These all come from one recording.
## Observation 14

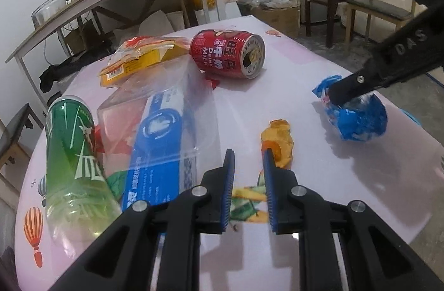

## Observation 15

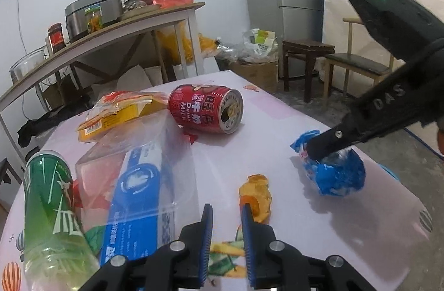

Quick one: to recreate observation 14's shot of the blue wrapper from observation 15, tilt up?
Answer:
no
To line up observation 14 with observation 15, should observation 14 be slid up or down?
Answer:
down
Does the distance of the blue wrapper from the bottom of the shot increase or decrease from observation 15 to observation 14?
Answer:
increase
